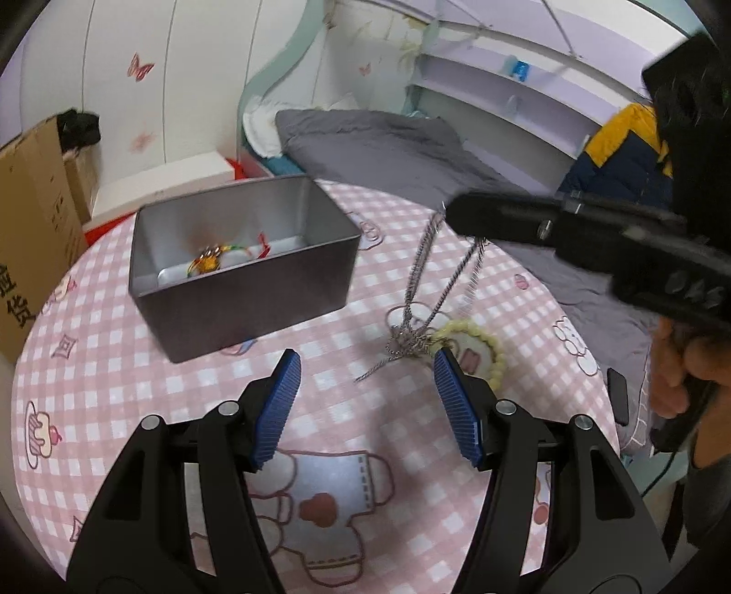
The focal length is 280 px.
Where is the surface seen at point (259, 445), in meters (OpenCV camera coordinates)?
(-0.030, 0.045, 0.065)

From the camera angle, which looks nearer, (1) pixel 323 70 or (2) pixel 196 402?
(2) pixel 196 402

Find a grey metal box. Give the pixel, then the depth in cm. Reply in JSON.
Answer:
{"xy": [256, 293], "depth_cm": 15.3}

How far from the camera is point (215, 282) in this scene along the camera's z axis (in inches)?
5.09

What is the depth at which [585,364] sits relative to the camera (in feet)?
0.719

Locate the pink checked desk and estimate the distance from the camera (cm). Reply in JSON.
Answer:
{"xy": [319, 378], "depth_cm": 16.9}

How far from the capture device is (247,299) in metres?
0.151

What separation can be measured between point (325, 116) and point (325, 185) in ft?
3.173

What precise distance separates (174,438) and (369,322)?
0.531ft

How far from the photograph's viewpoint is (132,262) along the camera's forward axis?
115 mm

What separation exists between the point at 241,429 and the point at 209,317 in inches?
3.72

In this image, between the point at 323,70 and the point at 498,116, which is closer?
the point at 323,70

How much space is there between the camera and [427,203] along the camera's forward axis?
0.828 metres

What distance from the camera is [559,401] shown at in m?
0.184

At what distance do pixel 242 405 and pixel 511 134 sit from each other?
67.50 inches

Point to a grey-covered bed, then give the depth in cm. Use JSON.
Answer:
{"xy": [388, 150], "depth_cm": 109.0}

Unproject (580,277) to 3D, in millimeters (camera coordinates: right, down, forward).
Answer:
(714, -16, 750)

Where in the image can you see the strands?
(411, 340)

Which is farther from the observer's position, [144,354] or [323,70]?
[323,70]

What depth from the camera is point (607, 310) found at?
664 mm

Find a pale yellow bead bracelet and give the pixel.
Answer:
(492,346)

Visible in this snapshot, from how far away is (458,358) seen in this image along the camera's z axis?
0.663ft
